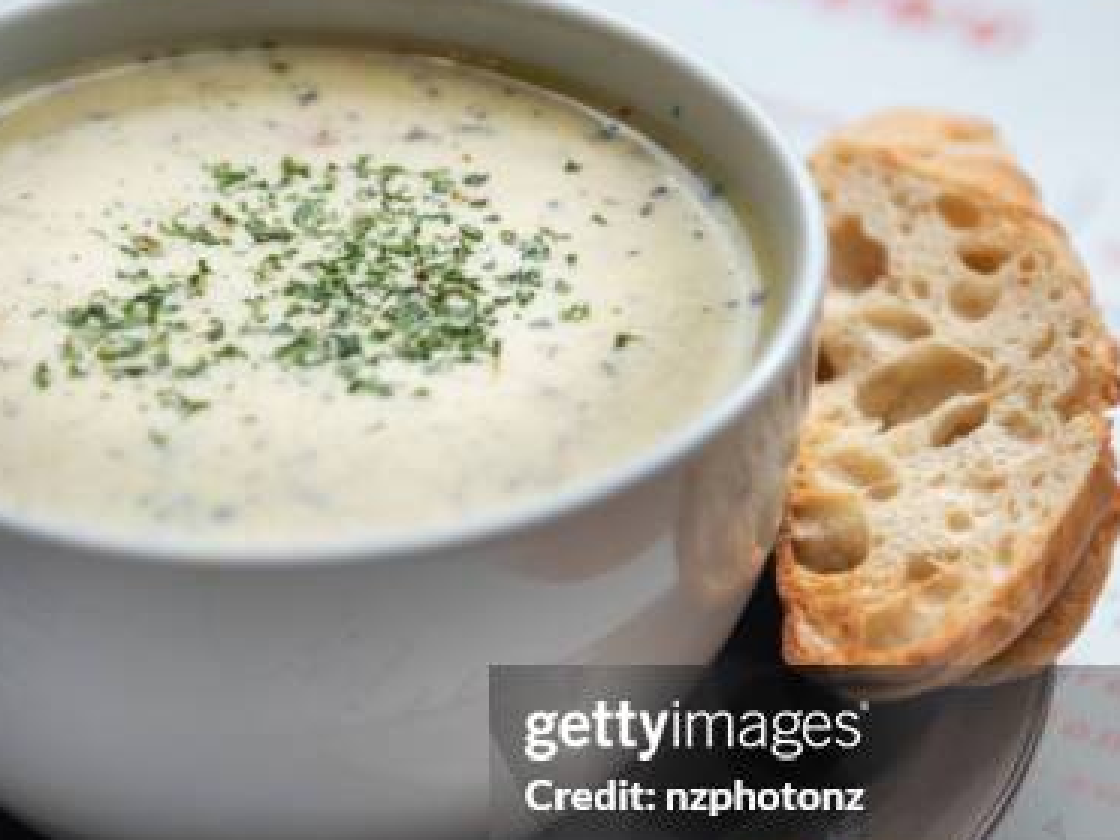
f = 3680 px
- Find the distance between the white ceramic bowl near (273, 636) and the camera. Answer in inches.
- Around 15.6 in.
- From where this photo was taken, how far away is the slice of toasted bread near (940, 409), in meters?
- Estimated at 0.480 m.
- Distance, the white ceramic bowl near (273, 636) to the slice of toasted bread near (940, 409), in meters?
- 0.122 m
